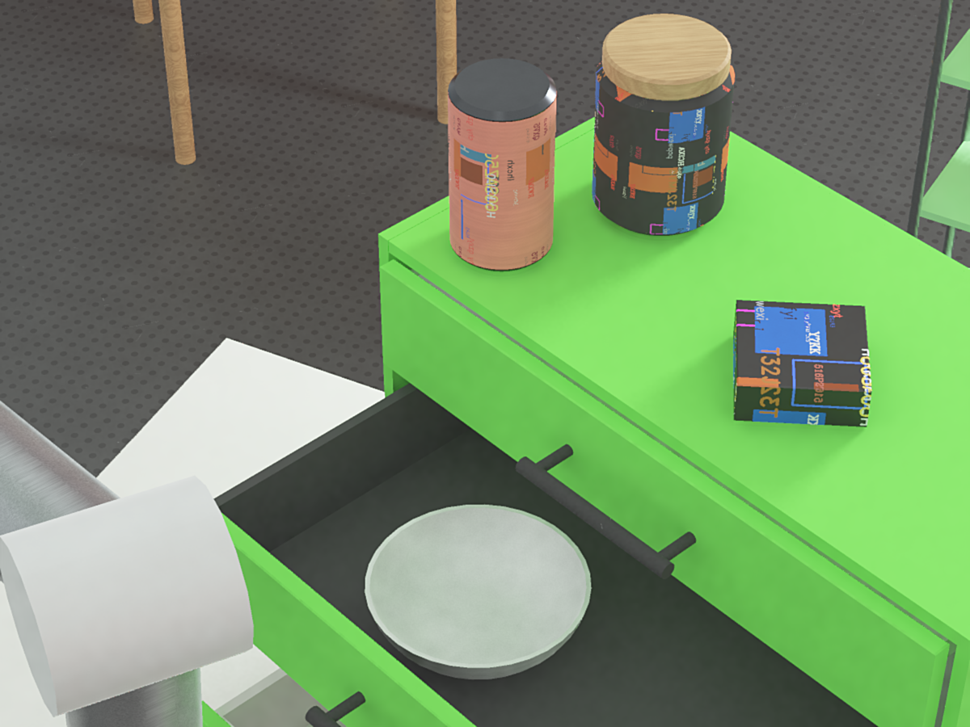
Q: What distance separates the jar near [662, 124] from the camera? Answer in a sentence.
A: Measured from the camera, the jar near [662, 124] is 144 cm away.
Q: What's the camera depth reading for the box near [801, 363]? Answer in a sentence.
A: The z-distance from the camera to the box near [801, 363] is 136 cm.
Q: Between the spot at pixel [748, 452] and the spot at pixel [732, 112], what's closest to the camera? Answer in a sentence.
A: Of the spot at pixel [748, 452] and the spot at pixel [732, 112], the camera is closer to the spot at pixel [748, 452].
